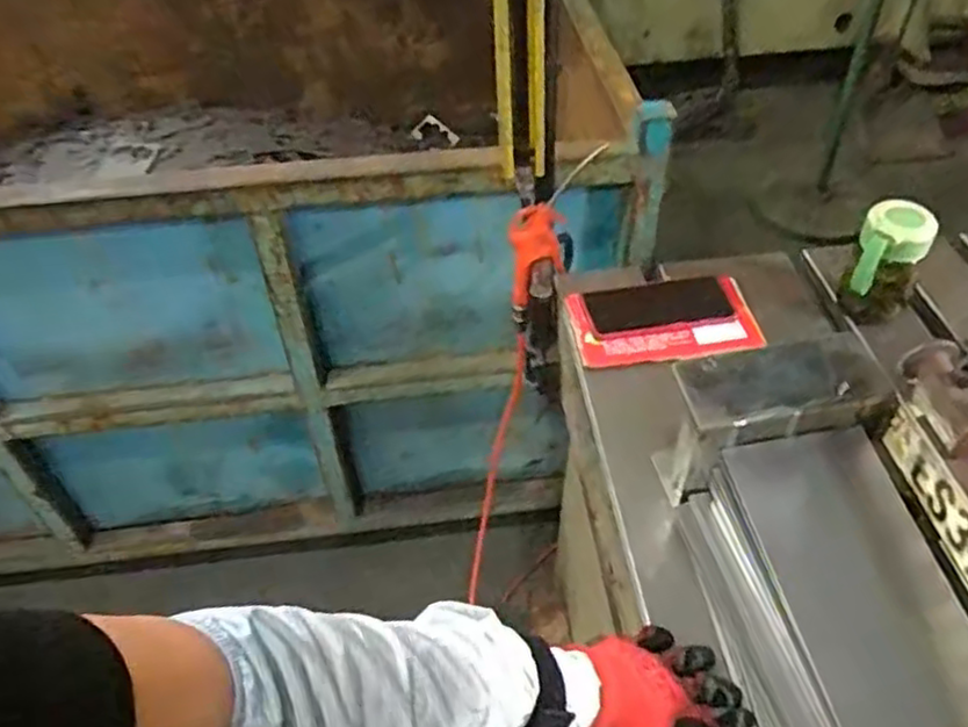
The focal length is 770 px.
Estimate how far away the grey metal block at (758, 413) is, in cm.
66.9
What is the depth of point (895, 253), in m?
0.783
